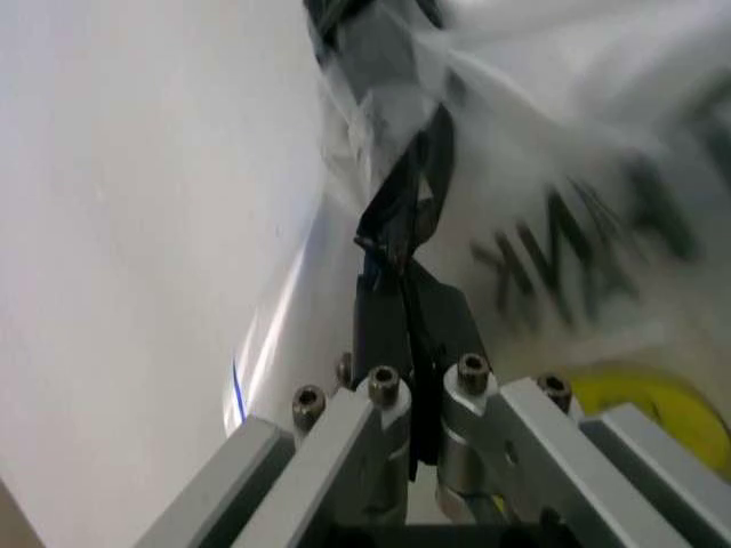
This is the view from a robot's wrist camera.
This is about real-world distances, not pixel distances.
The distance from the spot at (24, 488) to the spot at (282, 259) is 59.7 cm.
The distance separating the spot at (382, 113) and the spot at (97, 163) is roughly 29.8 cm.
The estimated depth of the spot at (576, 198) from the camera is 16.1 cm.
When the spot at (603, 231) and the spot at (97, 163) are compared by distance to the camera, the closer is the spot at (603, 231).
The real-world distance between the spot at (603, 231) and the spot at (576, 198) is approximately 1.5 cm.
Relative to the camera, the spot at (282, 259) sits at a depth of 28.7 cm.
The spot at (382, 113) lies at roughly 17.3 cm from the camera.
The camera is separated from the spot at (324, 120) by 24.4 cm.
